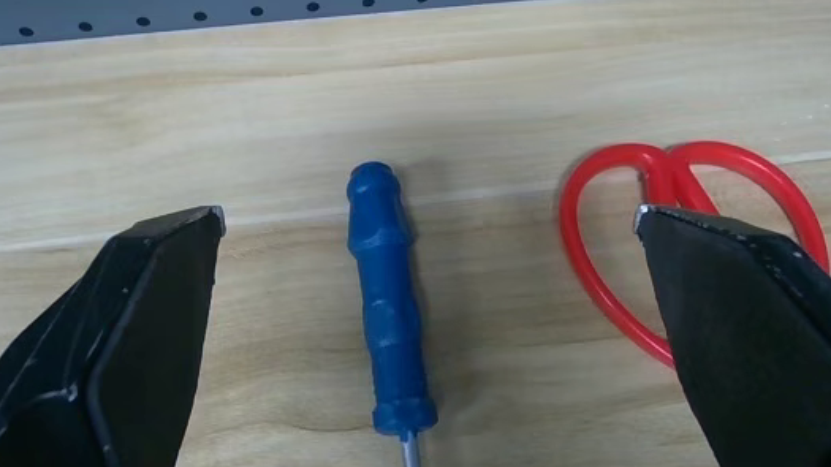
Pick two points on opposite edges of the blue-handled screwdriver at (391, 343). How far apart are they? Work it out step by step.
Actual size ≈ 1.6 cm
Opposite edges: (368, 347), (421, 340)
Size in the image = √((421 − 368)² + (347 − 340)²) = 53 px
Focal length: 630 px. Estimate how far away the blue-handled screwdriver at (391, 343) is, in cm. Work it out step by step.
Distance = focal length × actual size / size in the image = 630 × 1.6 / 53 = 19.0 cm
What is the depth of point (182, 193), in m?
0.228
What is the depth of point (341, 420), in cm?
18.6
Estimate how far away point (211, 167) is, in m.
0.235
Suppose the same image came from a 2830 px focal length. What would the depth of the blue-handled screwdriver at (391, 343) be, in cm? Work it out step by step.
Distance = focal length × actual size / size in the image = 2830 × 1.6 / 53 = 85.4 cm
